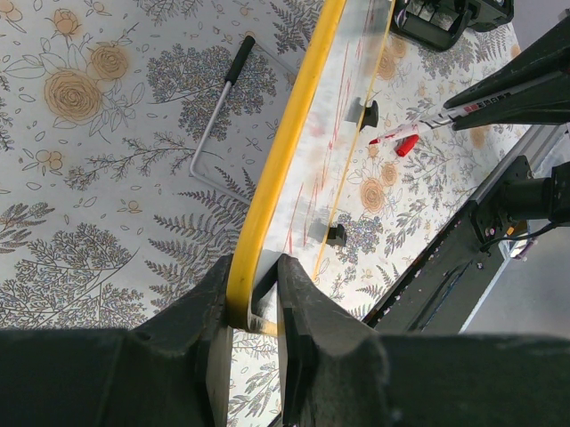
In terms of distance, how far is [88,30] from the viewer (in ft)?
0.946

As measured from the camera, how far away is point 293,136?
11.1 centimetres

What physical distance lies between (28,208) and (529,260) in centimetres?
73.5

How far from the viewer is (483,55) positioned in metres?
0.631

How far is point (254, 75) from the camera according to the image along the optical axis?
374mm

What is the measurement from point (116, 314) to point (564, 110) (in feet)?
1.101

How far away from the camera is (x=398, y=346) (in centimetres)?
3.4

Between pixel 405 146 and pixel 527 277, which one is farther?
pixel 527 277

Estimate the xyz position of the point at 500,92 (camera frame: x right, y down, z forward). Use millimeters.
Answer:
(144, -81, 262)

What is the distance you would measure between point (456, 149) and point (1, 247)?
22.03 inches

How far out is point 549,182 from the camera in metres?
0.566

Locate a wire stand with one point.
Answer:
[223,97]

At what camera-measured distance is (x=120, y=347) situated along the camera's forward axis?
33 millimetres

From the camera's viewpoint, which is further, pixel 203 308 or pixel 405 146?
pixel 405 146

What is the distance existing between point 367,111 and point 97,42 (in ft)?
0.902

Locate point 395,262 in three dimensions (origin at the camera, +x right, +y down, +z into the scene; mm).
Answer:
(136, 61, 478)

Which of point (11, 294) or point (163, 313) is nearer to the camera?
point (163, 313)

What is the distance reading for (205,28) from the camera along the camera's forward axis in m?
0.347
